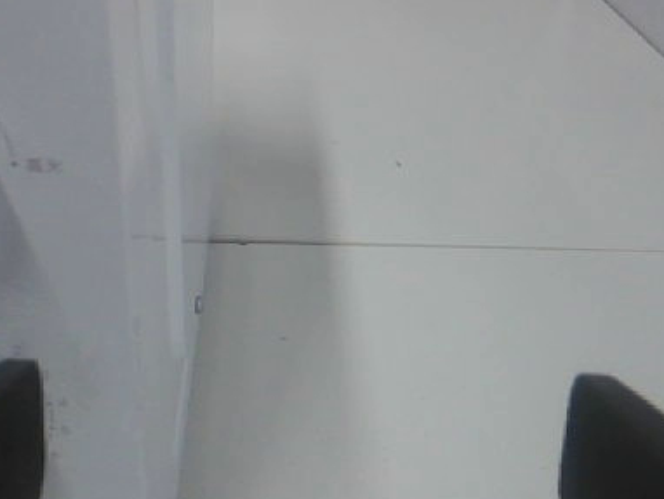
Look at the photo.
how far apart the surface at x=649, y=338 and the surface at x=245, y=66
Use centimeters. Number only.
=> 39
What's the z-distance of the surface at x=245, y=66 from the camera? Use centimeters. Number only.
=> 70
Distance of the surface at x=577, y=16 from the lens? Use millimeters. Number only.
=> 868
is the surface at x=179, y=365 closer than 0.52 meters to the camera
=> Yes.
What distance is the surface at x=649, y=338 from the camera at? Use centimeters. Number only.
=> 45
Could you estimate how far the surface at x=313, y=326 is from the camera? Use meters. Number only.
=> 0.44
